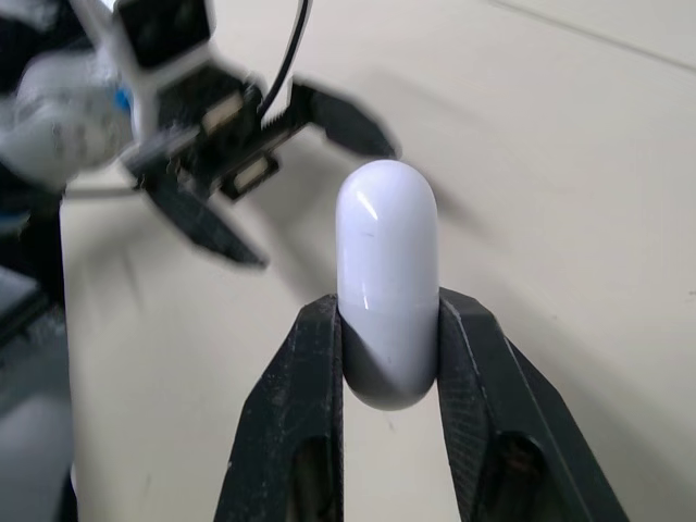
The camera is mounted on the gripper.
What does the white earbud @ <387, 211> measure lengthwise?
50 mm
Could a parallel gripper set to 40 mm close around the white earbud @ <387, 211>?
Yes
